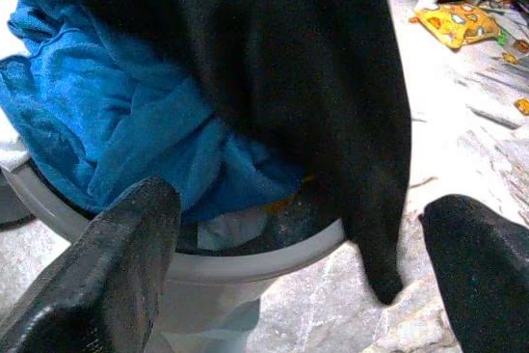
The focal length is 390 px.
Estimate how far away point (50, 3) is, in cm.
26.3
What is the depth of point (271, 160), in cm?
25.8
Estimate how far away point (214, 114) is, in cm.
24.1
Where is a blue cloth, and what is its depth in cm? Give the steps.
Location: (108, 115)
Opposite edges: (67, 197), (168, 60)
Size in pixels = √((168 - 67)² + (197 - 60)²) = 170 px
True size ≈ 11.1 cm
Distance = focal length · true size / size in pixels = 390 · 11.1 / 170 = 25.5 cm
